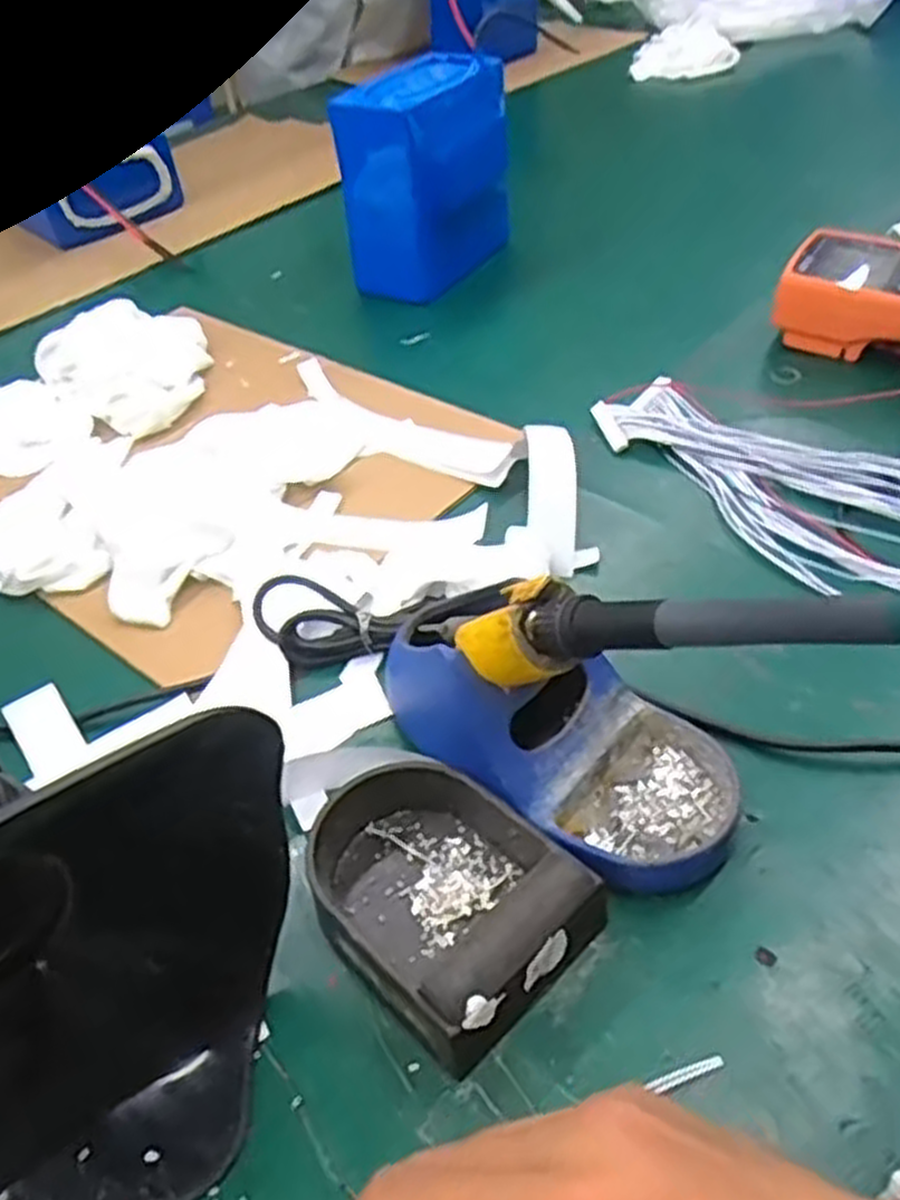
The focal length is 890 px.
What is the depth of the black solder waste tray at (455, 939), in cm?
32.4
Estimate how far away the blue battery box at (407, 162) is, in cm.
72.1
